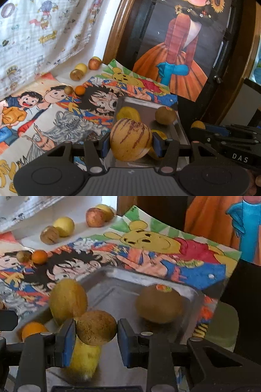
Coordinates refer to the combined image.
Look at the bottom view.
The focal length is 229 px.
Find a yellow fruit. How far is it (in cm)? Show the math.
Position in the image: (68, 302)
Edges: (49, 309), (84, 290)
Size in pixels = √((84 - 49)² + (309 - 290)²) = 40 px
Actual size ≈ 5.3 cm
Depth = focal length · actual size / size in pixels = 229 · 5.3 / 40 = 30.3 cm
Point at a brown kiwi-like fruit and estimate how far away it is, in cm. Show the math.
Position in the image: (160, 303)
Edges: (151, 323), (170, 287)
Size in pixels = √((170 - 151)² + (323 - 287)²) = 41 px
Actual size ≈ 5.4 cm
Depth = focal length · actual size / size in pixels = 229 · 5.4 / 41 = 30.2 cm
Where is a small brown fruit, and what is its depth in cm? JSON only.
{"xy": [96, 327], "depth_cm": 13.0}
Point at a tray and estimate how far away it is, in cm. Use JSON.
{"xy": [125, 276], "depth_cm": 41.7}
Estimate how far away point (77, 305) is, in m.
0.288
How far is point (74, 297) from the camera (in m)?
0.288
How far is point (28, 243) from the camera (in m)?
0.566
